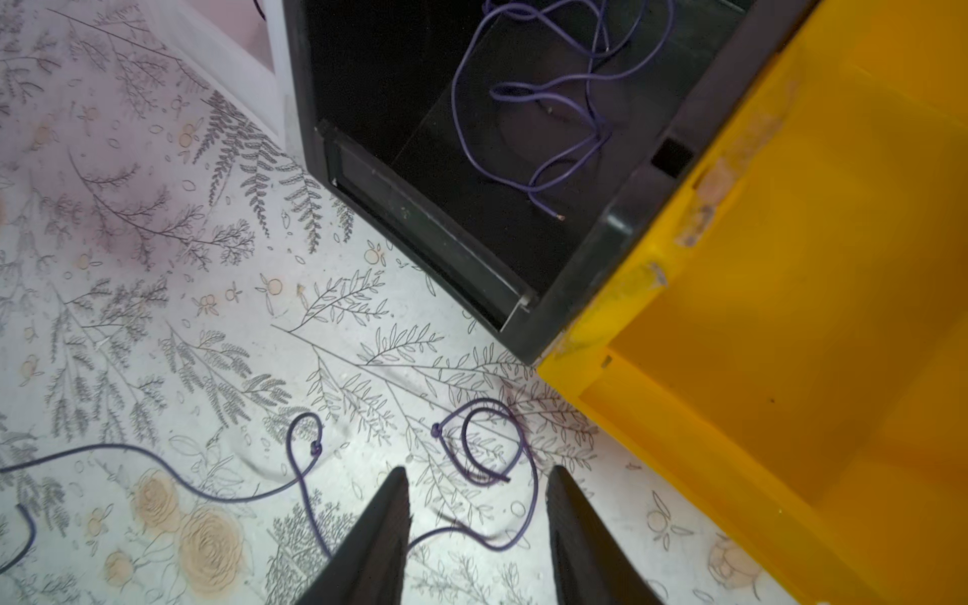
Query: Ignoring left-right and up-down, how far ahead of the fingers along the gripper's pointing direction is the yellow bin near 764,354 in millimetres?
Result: 48 millimeters
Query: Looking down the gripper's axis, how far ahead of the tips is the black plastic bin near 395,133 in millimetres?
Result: 111 millimeters
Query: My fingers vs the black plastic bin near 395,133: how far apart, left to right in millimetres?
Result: left 41 millimeters
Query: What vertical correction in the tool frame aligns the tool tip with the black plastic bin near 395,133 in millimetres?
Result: up 81 millimeters
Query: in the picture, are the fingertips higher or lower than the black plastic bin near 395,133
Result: lower
